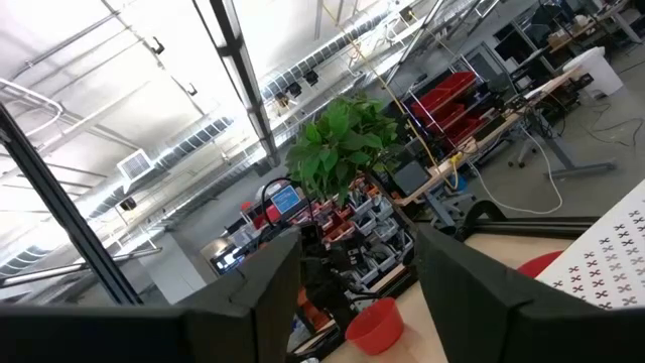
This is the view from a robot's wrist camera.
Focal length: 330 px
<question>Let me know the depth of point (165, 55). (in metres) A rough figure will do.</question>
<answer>2.6 m, roughly.</answer>
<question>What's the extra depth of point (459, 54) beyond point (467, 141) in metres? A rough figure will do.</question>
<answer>1.7 m.</answer>
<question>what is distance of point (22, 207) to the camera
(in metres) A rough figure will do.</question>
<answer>Point (22, 207) sits about 2.9 m away.</answer>
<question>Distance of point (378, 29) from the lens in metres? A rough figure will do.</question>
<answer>I'd say 4.3 m.</answer>
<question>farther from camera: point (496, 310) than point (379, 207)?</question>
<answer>No</answer>
